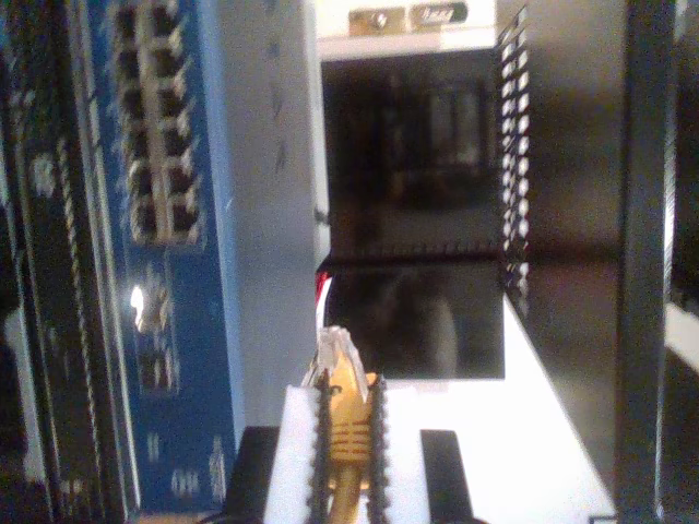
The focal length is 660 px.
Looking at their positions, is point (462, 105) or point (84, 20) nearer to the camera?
point (84, 20)

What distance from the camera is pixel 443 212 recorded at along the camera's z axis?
2371 mm

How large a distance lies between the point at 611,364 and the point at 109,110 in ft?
0.735

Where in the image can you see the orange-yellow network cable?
(347, 420)

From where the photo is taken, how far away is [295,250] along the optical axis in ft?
1.393

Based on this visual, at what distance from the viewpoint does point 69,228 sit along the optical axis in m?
0.255

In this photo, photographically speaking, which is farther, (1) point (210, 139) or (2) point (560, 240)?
(2) point (560, 240)

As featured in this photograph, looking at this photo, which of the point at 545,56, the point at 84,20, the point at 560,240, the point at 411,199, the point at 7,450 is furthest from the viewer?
the point at 411,199

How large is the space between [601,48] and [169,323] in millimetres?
215

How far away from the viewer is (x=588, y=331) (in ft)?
1.044

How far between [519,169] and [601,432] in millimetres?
281

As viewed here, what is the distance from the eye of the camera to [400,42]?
2568mm

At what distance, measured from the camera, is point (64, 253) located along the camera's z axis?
0.257 m

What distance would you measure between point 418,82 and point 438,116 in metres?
0.156

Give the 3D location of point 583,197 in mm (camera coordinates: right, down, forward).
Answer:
(109, -30, 321)

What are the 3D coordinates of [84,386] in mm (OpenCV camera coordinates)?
(-109, 51, 268)

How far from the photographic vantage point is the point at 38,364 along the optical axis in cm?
26.6

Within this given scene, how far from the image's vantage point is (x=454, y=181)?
2.405 m
